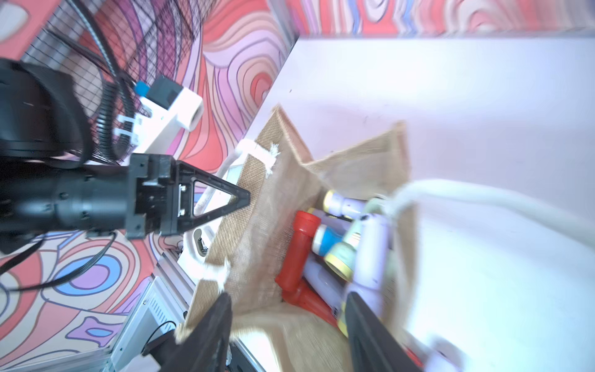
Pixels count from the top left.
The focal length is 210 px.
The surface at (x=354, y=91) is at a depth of 20.0 inches.
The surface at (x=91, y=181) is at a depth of 7.0 inches.
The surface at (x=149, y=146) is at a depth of 8.0 inches.
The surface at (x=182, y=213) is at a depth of 7.9 inches.
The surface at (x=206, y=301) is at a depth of 8.7 inches.
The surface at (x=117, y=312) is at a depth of 22.2 inches.
